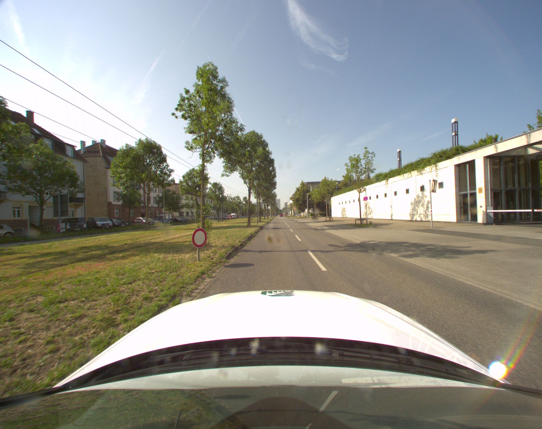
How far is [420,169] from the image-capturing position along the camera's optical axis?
21199 millimetres

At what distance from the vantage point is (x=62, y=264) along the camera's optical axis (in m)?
6.17

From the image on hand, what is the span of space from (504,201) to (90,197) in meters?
62.7

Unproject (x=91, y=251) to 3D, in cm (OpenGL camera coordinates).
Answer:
(-749, -155, -831)

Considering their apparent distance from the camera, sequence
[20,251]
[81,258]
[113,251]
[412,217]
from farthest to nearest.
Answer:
1. [412,217]
2. [20,251]
3. [113,251]
4. [81,258]

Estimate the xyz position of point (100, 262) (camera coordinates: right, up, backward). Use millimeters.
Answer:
(-5155, -1445, -5983)

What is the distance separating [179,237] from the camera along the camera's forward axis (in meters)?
13.3

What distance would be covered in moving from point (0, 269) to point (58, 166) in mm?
25578

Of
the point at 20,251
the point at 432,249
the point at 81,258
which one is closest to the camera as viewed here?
the point at 81,258

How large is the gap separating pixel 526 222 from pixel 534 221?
1.26m

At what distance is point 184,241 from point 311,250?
21.6 ft

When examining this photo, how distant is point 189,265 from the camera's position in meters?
5.64

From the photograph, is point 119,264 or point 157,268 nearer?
point 157,268

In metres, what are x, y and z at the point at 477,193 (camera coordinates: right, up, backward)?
(15.33, 1.44, -15.31)

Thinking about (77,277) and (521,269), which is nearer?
(77,277)

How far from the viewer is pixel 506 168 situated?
1697cm

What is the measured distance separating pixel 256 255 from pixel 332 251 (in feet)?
9.95

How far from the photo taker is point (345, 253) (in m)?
7.72

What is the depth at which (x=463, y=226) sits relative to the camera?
46.8 ft

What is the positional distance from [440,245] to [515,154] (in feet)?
44.9

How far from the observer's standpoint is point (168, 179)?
2410 centimetres

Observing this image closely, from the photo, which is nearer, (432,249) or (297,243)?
(432,249)

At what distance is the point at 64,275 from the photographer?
15.5ft
